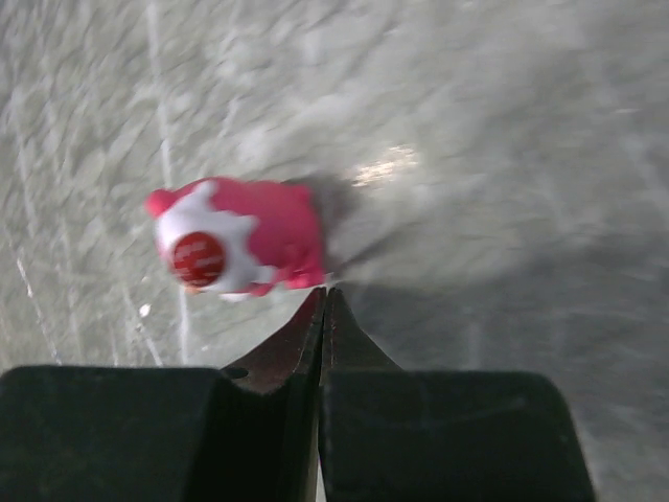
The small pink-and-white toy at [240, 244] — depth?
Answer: ~104 millimetres
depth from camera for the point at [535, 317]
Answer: ~124 millimetres
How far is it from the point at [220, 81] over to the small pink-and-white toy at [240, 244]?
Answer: ~86 millimetres
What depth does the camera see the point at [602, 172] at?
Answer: ~112 millimetres
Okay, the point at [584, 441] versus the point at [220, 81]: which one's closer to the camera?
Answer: the point at [584, 441]
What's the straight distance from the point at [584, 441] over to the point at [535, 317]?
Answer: ~41 millimetres
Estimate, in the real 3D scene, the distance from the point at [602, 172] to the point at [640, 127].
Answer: ~14 millimetres
